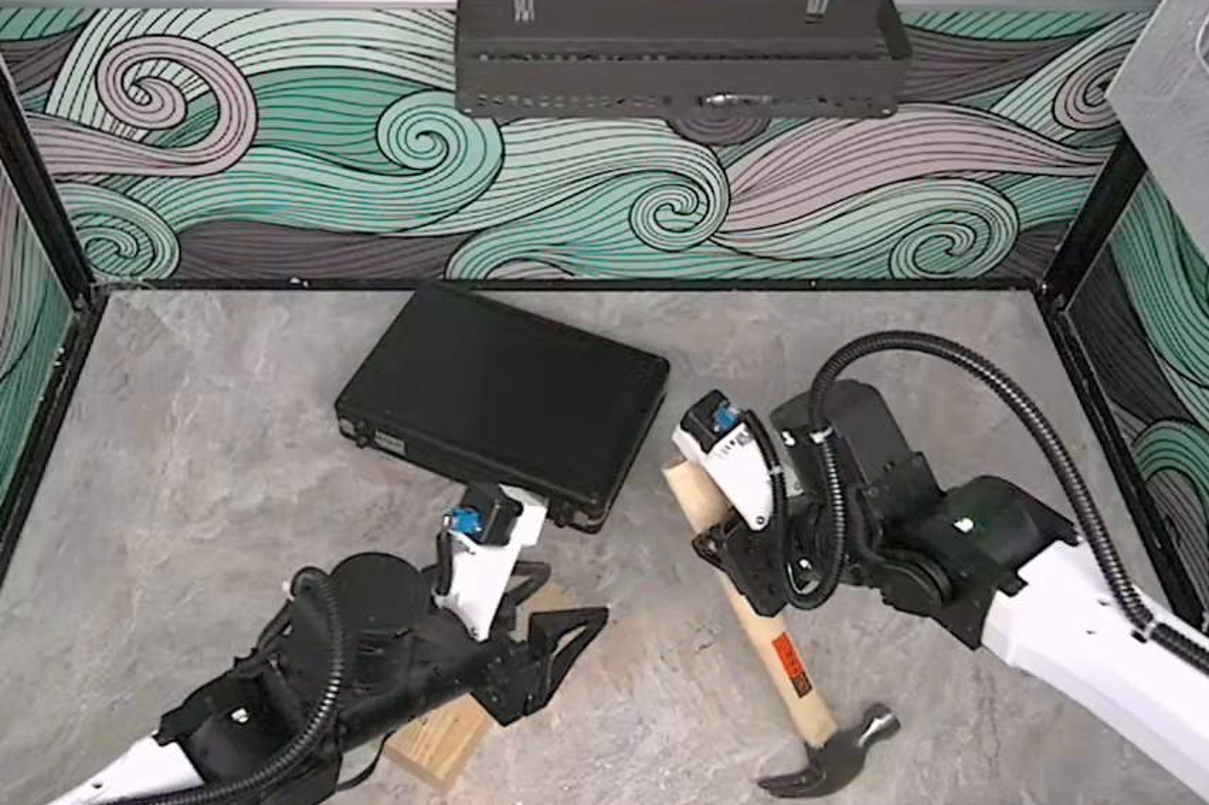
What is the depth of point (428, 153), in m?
1.149
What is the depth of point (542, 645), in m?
0.643
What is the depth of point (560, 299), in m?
1.238
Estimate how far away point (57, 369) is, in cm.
121.8
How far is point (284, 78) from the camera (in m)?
1.065
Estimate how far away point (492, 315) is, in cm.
113.6
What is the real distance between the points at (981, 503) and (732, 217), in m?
0.701
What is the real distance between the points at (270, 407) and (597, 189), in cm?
44.3
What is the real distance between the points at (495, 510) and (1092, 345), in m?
0.936
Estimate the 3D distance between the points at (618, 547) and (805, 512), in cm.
37.2
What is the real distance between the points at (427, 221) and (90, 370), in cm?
41.6
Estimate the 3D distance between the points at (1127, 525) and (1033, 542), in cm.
59.8
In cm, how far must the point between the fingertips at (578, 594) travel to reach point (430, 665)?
14.1
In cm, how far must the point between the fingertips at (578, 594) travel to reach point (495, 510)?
14.3
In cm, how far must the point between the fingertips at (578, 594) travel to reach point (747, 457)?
15.3
